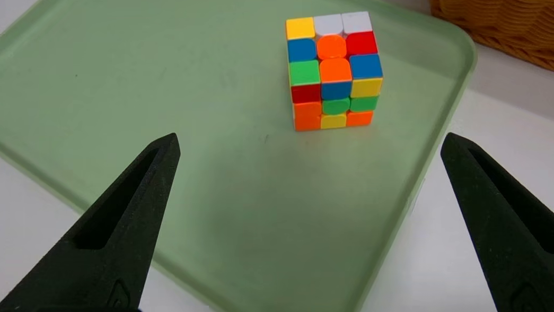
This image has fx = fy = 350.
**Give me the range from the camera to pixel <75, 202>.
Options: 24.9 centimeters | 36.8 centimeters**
24.9 centimeters

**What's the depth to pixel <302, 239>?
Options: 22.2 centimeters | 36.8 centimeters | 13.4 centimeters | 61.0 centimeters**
22.2 centimeters

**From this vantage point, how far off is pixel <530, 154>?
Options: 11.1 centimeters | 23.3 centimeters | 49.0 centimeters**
23.3 centimeters

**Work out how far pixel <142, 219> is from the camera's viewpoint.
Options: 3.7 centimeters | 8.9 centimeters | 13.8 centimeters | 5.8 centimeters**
8.9 centimeters

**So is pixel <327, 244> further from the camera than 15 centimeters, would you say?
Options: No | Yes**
Yes

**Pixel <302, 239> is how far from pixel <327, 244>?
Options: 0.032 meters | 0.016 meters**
0.016 meters

